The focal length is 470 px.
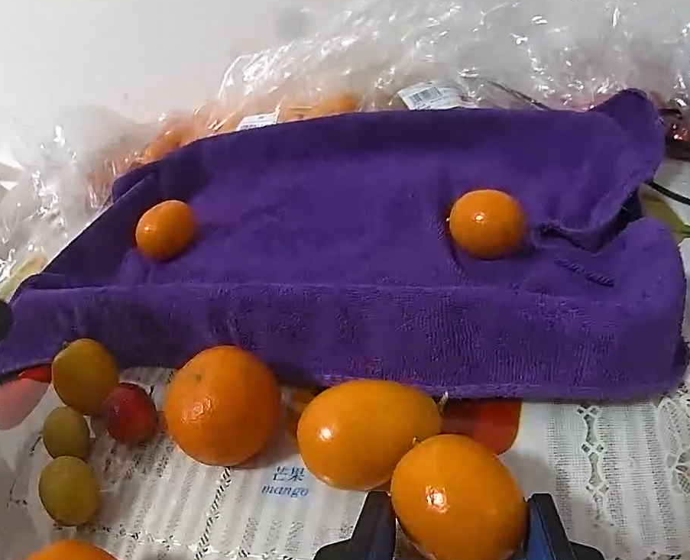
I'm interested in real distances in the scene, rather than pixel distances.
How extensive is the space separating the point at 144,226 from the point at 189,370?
16.0 centimetres

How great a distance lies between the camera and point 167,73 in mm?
513

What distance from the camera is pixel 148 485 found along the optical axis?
15.5 cm

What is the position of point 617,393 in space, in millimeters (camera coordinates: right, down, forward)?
(83, 33, 124)

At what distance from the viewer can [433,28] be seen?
0.37 metres

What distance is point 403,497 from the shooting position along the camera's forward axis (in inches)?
3.96

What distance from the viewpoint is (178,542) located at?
0.13m

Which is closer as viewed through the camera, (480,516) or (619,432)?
(480,516)

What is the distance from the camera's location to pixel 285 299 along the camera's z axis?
0.16 m

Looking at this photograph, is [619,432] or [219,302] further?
[219,302]

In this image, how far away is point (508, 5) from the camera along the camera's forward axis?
0.33 metres

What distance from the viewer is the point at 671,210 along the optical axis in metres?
0.23

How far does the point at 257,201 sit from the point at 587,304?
24.4cm

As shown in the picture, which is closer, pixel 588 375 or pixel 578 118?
pixel 588 375

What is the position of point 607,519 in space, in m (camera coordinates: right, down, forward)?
(0.071, 0.065, 0.102)

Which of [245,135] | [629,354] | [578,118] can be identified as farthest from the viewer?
[245,135]

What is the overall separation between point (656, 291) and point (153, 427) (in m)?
0.19

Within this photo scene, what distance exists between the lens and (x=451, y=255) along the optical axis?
0.20 m

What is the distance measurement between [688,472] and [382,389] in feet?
0.32

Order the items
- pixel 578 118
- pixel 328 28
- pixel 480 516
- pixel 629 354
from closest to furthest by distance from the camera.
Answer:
pixel 480 516, pixel 629 354, pixel 578 118, pixel 328 28

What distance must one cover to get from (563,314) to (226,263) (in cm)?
18.7

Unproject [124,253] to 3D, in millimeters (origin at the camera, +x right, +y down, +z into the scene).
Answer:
(-157, -26, 310)

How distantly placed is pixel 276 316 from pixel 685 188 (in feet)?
0.85
